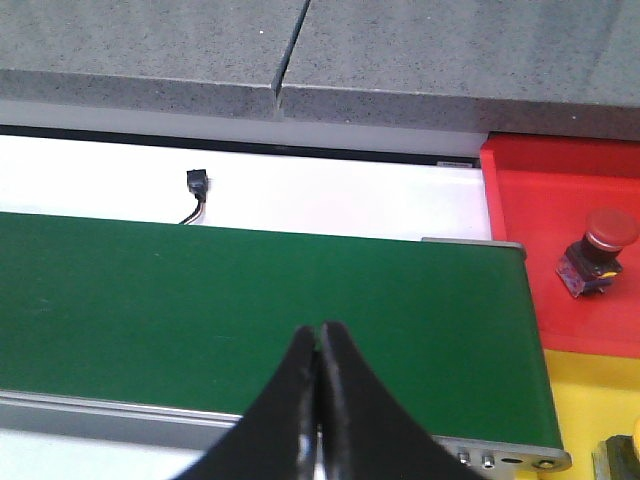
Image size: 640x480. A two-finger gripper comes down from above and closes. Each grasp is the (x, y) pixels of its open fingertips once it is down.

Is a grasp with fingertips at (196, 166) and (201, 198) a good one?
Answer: No

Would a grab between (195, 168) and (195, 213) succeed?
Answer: No

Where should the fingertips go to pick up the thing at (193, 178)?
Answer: [[172, 193], [225, 182]]

